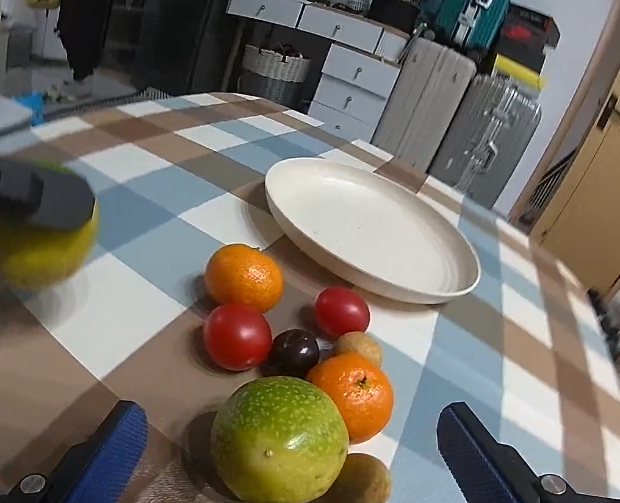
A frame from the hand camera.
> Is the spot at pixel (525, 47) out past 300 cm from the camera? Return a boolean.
False
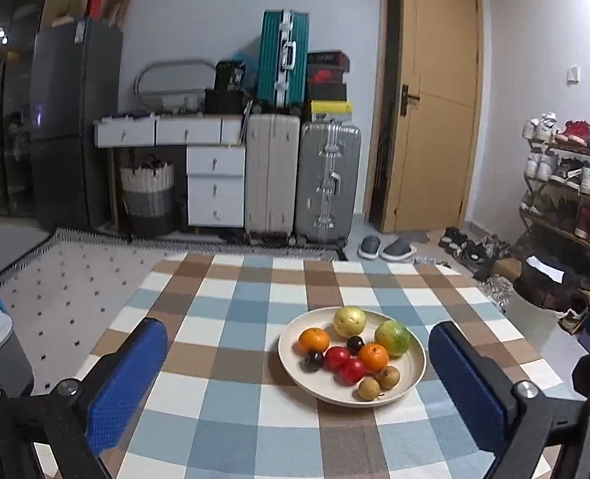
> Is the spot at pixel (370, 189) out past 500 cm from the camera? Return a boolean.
False
